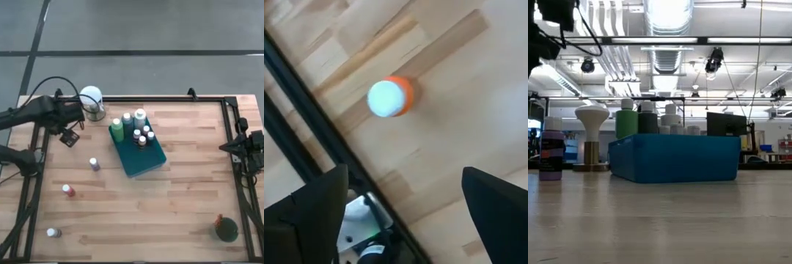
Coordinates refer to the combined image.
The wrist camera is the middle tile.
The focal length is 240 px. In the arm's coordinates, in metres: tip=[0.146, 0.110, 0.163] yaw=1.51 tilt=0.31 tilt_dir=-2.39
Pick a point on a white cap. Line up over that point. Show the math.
White cap: pixel (389, 97)
Where the gripper would land: (426, 131)
Error right in the image: about -0.021 m
Error up in the image: about 0.037 m
Image right, in the arm's axes = (cos(yaw), sin(yaw)) = (cos(1.51), sin(1.51)) = (0.061, 0.998)
Image up, in the arm's axes = (-sin(yaw), cos(yaw)) = (-0.998, 0.061)
Move = error right * image right + error up * image up = -0.021 * (0.061, 0.998) + 0.037 * (-0.998, 0.061) = (-0.038, -0.019) m
Target = tip + move = (0.146, 0.110) + (-0.038, -0.019) = (0.108, 0.091) m
Length of the move = sqrt((-0.038)^2 + (-0.019)^2) = 0.042 m
Lined up already (within 0.02 m)? 0.042 >= 0.02, so no
